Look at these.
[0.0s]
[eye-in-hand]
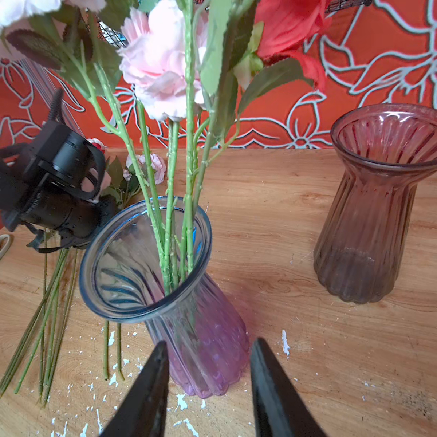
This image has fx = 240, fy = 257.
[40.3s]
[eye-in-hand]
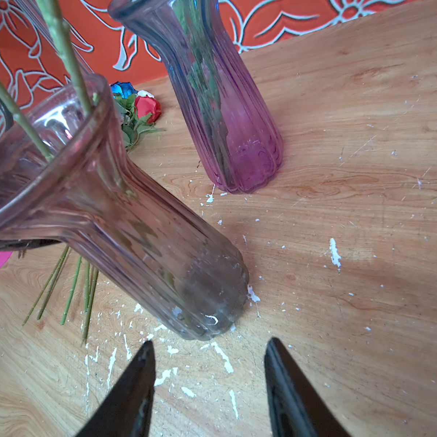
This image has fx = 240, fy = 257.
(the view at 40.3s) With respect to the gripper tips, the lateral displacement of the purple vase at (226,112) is 12mm to the right.
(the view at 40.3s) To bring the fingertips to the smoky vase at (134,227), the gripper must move 48mm to the left, 14mm up and 67mm forward.
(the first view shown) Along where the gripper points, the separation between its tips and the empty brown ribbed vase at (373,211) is 154mm.
